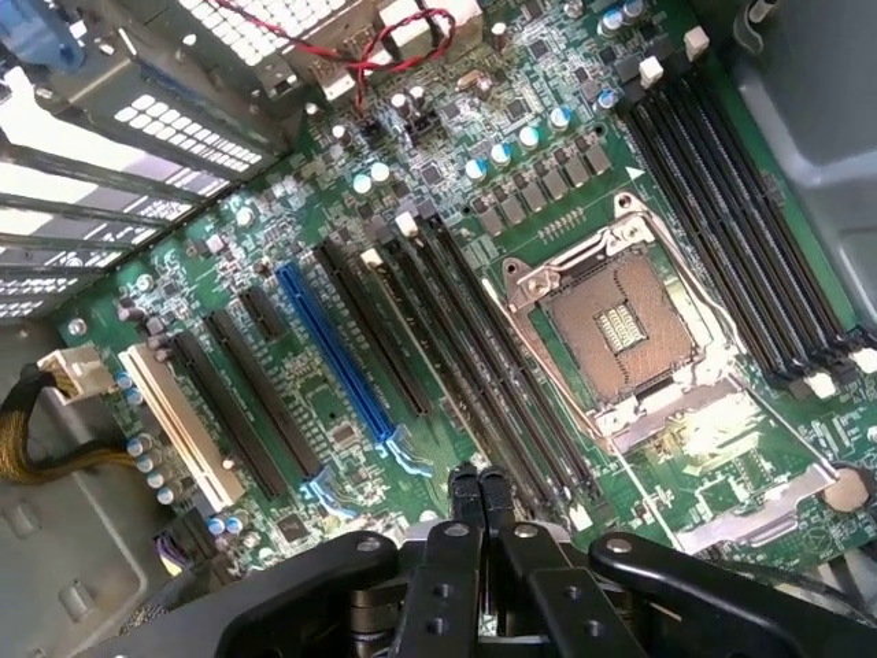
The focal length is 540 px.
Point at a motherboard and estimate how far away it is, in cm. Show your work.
Position in the image: (546, 267)
Opposite edges: (207, 526), (798, 206)
Apparent size = sqrt((798 - 207)^2 + (526 - 206)^2) = 672 px
Real size: about 30.4 cm
Distance from the camera = focal length * real size / apparent size = 540 * 30.4 / 672 = 24.4 cm
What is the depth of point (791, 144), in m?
0.220
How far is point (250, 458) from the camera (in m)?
0.248
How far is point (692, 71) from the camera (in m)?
0.219
